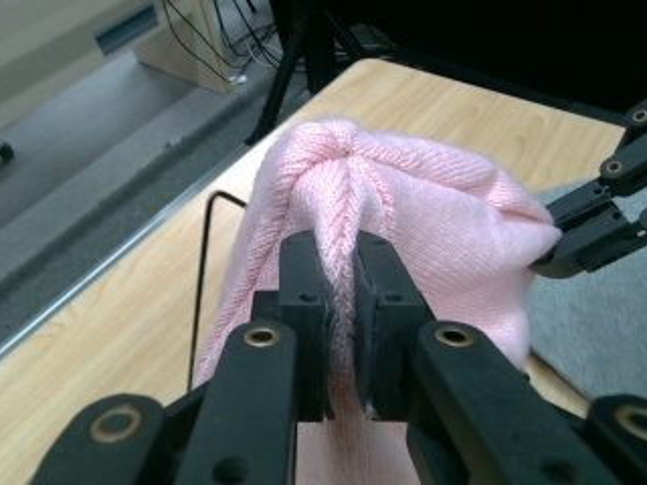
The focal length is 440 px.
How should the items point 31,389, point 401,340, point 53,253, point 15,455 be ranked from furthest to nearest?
point 53,253
point 31,389
point 15,455
point 401,340

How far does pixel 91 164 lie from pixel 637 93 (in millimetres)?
1620

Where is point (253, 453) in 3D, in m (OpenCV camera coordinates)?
(-0.008, 0.024, 0.049)

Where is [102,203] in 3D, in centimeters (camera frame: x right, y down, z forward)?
(-69.7, -12.4, 132.4)

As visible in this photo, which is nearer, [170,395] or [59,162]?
[170,395]

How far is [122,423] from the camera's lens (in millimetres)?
56

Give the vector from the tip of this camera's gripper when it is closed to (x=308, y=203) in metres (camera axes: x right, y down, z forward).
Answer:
(-0.004, -0.018, 0.001)

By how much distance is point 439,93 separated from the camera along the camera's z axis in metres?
0.537

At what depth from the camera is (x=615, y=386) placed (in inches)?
12.04

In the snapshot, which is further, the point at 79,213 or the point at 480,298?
the point at 79,213

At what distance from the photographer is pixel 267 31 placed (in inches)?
75.07

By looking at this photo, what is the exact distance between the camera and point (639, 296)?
0.348m

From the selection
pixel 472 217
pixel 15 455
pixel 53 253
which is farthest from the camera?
pixel 53 253

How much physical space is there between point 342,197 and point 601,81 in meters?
1.380

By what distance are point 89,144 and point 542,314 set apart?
160.4 centimetres

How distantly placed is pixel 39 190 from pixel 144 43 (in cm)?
75.8

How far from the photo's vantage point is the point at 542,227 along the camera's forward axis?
179 mm

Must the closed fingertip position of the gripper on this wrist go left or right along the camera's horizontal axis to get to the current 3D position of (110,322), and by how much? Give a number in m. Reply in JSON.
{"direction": "left", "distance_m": 0.192}

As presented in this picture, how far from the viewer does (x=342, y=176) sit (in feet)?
0.391

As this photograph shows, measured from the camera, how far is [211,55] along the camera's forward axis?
1.553 metres

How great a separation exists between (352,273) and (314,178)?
0.034 metres

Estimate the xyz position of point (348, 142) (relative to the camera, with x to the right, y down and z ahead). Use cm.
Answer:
(0.7, -3.0, 13.1)

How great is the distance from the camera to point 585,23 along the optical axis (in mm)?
1137

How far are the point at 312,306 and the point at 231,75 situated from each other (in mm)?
1784

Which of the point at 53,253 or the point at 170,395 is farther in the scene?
the point at 53,253

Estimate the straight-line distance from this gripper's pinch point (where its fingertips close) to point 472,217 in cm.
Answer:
6.4

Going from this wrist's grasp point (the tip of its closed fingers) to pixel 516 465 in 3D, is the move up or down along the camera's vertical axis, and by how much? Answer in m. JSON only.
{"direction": "down", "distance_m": 0.017}
